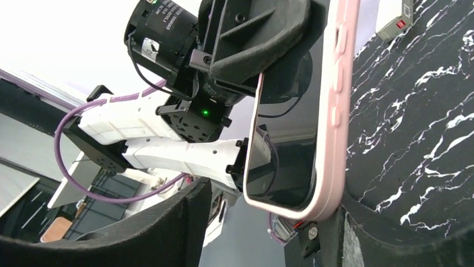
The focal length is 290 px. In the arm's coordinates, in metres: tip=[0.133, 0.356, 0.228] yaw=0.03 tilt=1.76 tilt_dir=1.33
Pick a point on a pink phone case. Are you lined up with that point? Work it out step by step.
Pink phone case: pixel (317, 212)
Where the gripper would land, going straight down: (261, 183)
Error right in the picture ≈ 0.033 m
Error up in the picture ≈ -0.047 m
Picture right, in the arm's axes = (cos(yaw), sin(yaw)) = (cos(0.03), sin(0.03)) = (1.000, 0.030)
Picture up, in the arm's axes = (-sin(yaw), cos(yaw)) = (-0.030, 1.000)
Move = error right · picture right + error up · picture up = 0.033 · (1.000, 0.030) + (-0.047) · (-0.030, 1.000) = (0.034, -0.046) m
Target = tip + move = (0.133, 0.356) + (0.034, -0.046) = (0.167, 0.310) m
Distance to move = √(0.034² + (-0.046)²) = 0.057 m
Lined up (within 0.02 m)? 0.057 ≥ 0.02, so no
